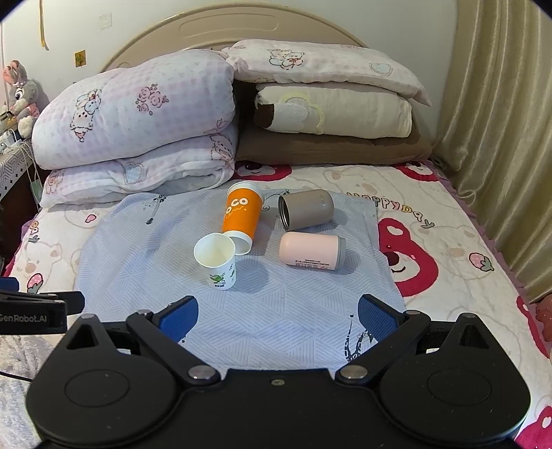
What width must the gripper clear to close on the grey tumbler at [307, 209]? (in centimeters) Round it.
Approx. 7cm

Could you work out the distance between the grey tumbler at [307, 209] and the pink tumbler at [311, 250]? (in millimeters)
Approx. 100mm

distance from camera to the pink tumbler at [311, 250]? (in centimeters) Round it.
Approx. 43cm

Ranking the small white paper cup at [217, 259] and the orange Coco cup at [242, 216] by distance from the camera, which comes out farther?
The orange Coco cup

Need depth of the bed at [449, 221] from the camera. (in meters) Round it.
Approx. 0.60m

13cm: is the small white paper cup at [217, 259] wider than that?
No

